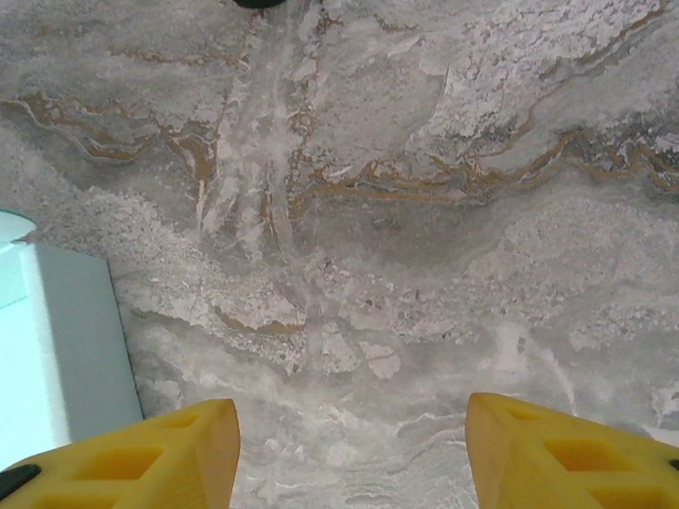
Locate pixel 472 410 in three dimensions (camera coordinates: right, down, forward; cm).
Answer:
(2.7, 3.2, 8.8)

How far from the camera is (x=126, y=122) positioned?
209 mm

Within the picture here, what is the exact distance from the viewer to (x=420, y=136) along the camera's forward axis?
17.2 cm

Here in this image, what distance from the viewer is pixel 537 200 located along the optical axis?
0.16 meters

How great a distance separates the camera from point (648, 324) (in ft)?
0.47

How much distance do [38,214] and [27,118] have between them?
0.05m

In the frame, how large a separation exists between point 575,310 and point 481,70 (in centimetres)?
9.7

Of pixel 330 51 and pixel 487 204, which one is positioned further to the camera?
pixel 330 51

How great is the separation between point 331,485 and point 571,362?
0.10 m

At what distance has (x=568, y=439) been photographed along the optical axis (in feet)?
0.23

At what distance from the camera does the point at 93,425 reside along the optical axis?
0.16 m

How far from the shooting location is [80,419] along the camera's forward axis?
15.2 cm

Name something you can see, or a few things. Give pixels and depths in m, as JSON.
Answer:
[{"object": "paper box", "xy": [45, 353], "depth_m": 0.151}]

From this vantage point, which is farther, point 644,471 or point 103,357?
point 103,357

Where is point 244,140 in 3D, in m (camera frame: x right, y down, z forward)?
(-0.042, -0.050, 0.191)

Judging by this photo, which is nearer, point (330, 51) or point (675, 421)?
point (675, 421)

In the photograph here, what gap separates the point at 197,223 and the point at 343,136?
0.07 m

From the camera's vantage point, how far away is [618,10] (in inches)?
6.26
